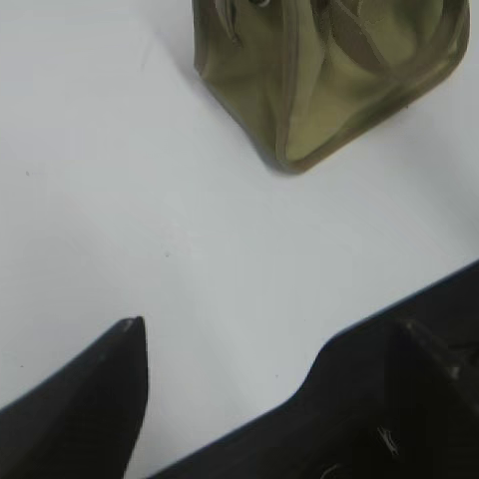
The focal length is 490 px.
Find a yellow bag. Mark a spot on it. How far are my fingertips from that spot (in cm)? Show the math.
Where the fingertips would meet: pixel (265, 352), depth ≈ 12.0 cm
Yellow bag: pixel (336, 70), depth ≈ 35.5 cm
Ahead = object depth − fingertip depth = 35.5 − 12.0 = 23.5 cm
Right of the fingertips ≈ 5.6 cm
Down from the fingertips ≈ -14.2 cm
Straight-line distance = √(ahead² + right² + down²) = √(23.5² + 5.6² + (-14.2)²) = 28.0 cm
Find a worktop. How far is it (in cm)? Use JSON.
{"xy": [88, 200], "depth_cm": 38.6}
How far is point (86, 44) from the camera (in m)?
0.464
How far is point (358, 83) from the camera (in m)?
0.378
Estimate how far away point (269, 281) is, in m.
0.361
